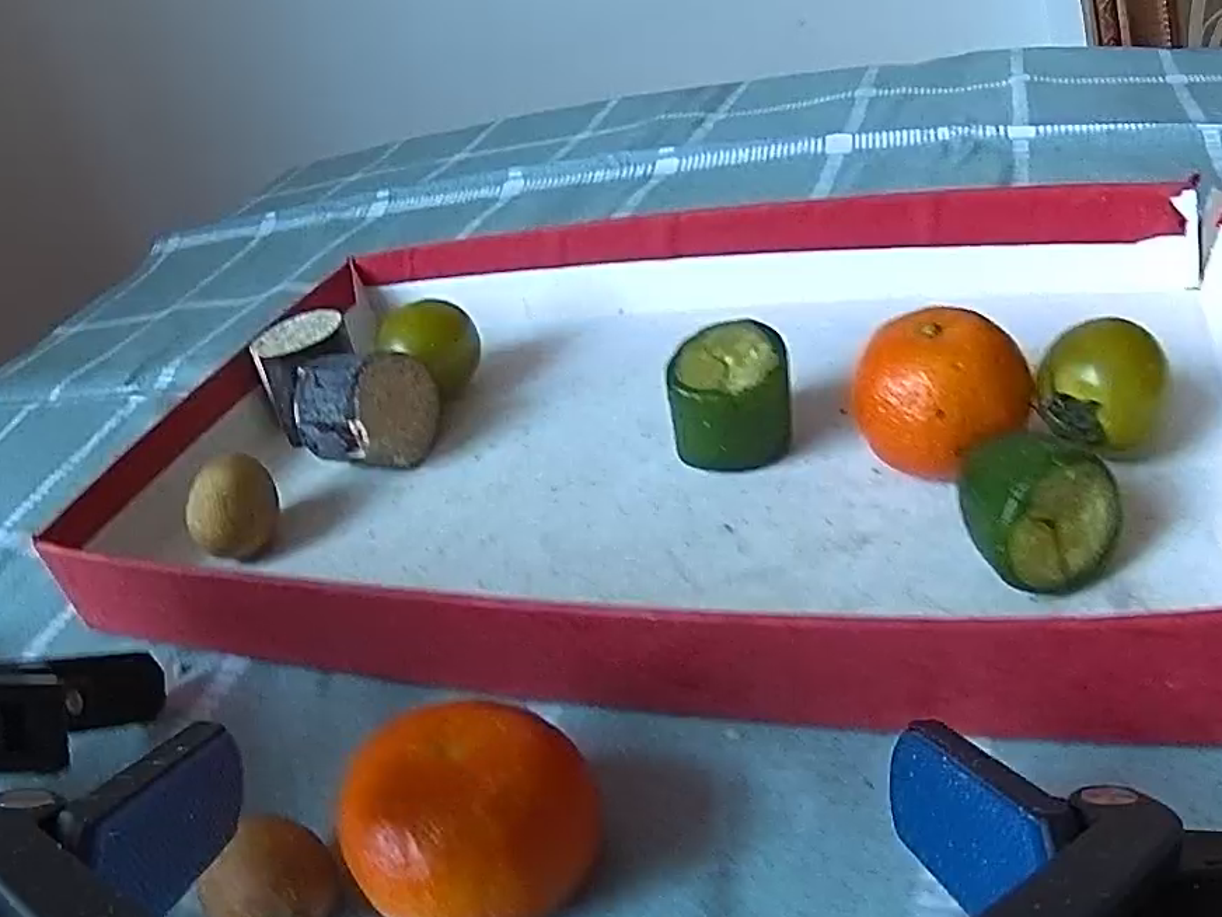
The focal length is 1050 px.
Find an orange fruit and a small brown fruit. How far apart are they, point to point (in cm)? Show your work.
Orange fruit: pixel (464, 811), depth ~ 15.9 cm
Small brown fruit: pixel (269, 893), depth ~ 16.9 cm
Offset across the image ~ 4.1 cm
Depth offset = 16.9 - 15.9 = 1.0 cm
Distance = sqrt(offset across the image**2 + depth offset**2) = sqrt(4.1**2 + 1.0**2) = 4.2 cm
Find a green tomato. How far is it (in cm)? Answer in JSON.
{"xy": [1103, 380], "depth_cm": 21.0}
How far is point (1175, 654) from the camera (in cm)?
14.5
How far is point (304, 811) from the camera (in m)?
0.207
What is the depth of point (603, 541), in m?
0.256
